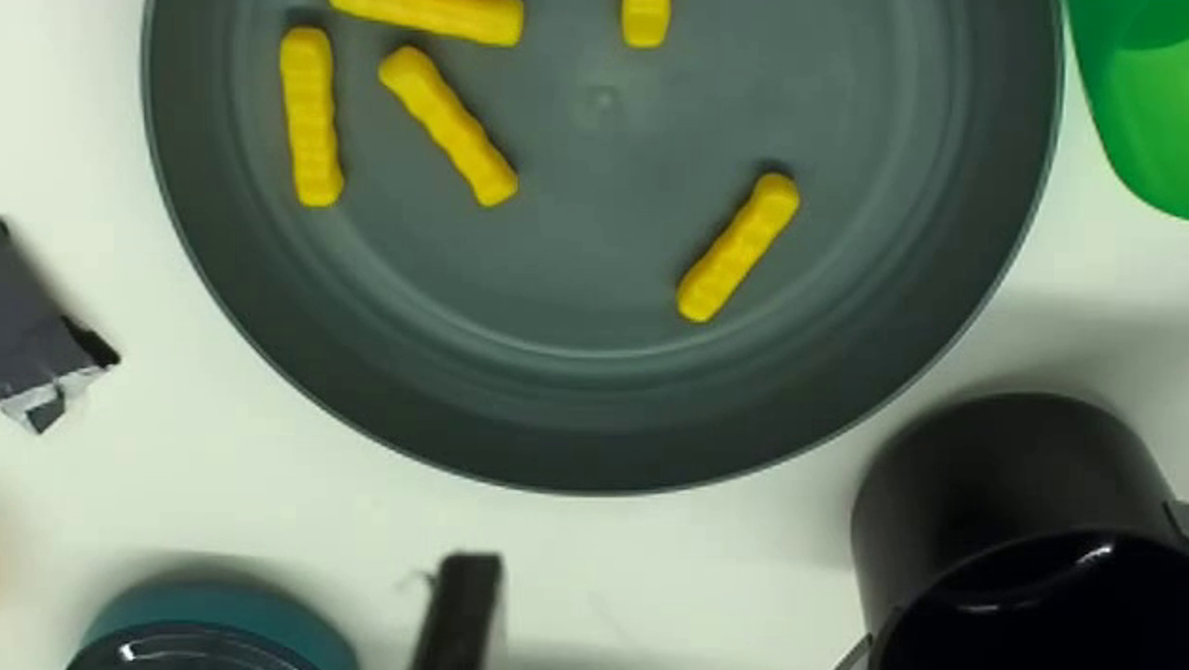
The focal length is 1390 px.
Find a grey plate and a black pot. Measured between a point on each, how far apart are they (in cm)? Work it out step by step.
Grey plate: pixel (600, 448), depth ≈ 46.1 cm
Black pot: pixel (998, 496), depth ≈ 42.5 cm
Difference in the image plane ≈ 12.3 cm
Depth difference = 46.1 − 42.5 = 3.6 cm
Total distance = √(difference in the image plane² + depth difference²) = √(12.3² + 3.6²) = 12.8 cm
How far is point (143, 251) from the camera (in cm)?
44.7
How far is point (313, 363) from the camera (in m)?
0.441
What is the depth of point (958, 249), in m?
0.417
